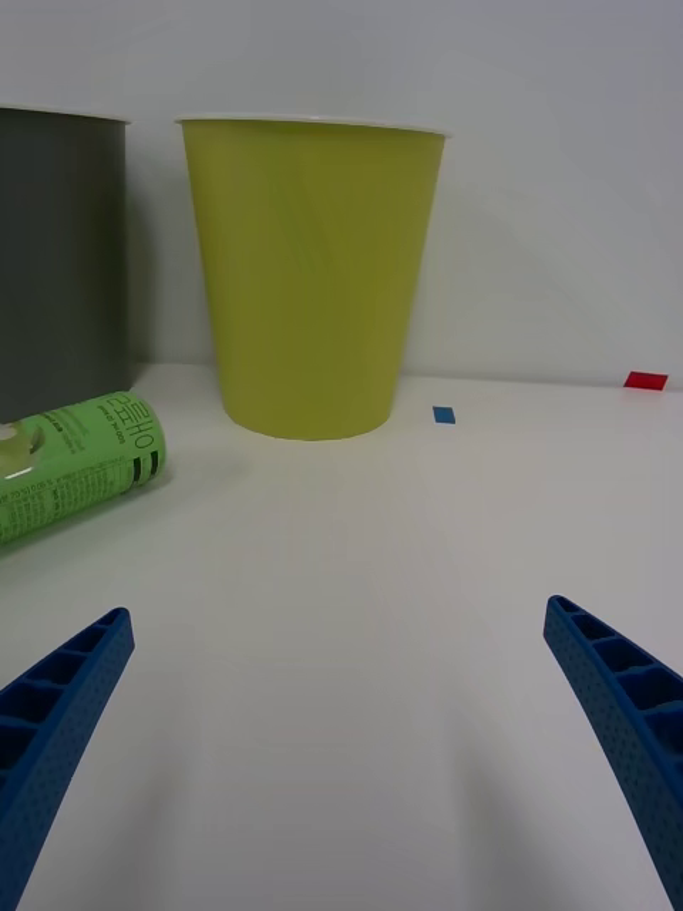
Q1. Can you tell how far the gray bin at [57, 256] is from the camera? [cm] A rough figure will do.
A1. I'd estimate 41 cm.

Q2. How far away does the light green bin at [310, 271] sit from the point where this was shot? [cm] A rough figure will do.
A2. Maybe 39 cm.

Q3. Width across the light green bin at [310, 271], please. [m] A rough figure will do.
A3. It's about 0.17 m across.

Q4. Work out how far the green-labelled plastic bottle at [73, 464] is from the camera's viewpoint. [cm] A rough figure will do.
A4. That's 32 cm.

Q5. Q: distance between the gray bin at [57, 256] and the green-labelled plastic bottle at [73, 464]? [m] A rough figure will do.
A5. Roughly 0.19 m in a straight line.

